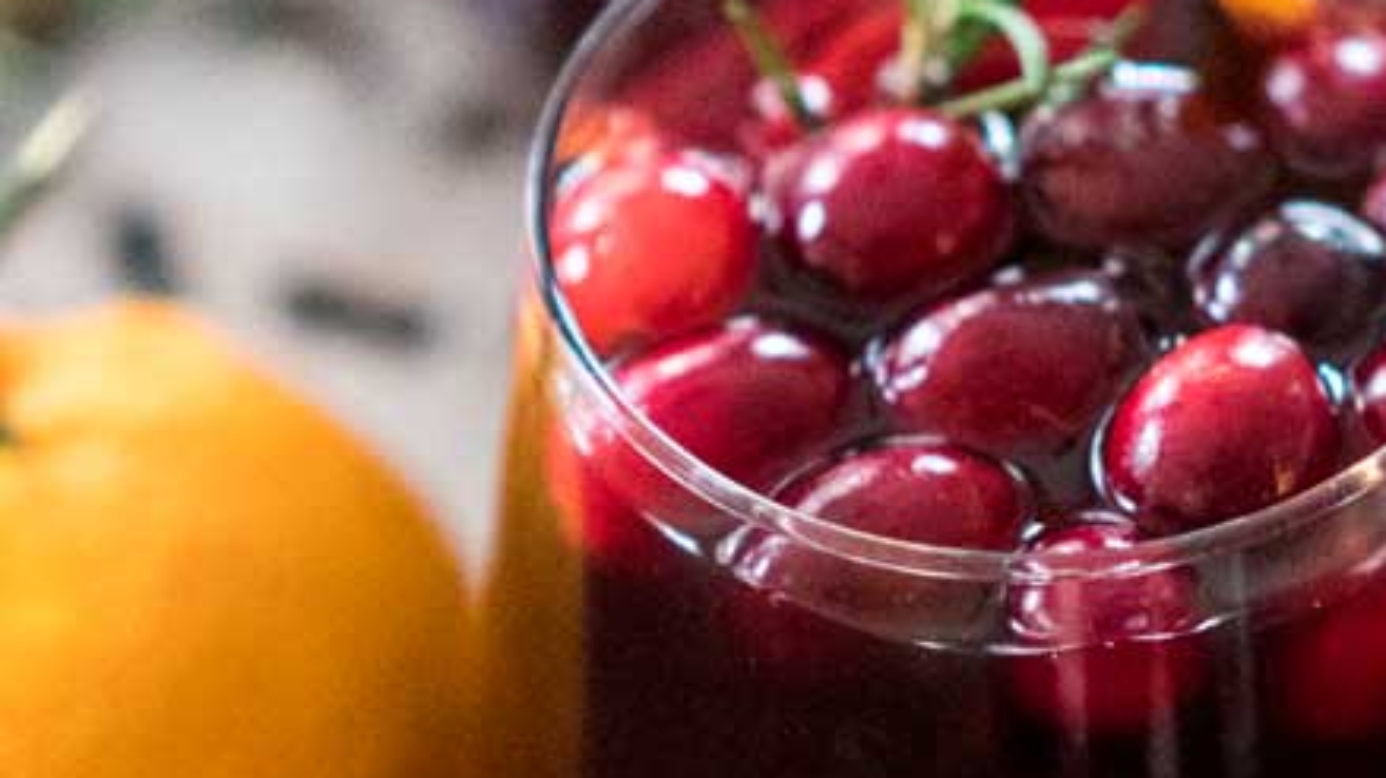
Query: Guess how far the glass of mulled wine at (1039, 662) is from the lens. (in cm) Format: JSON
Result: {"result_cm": 44}
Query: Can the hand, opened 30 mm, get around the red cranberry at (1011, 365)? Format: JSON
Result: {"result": true}
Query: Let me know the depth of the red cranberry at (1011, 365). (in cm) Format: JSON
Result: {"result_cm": 45}
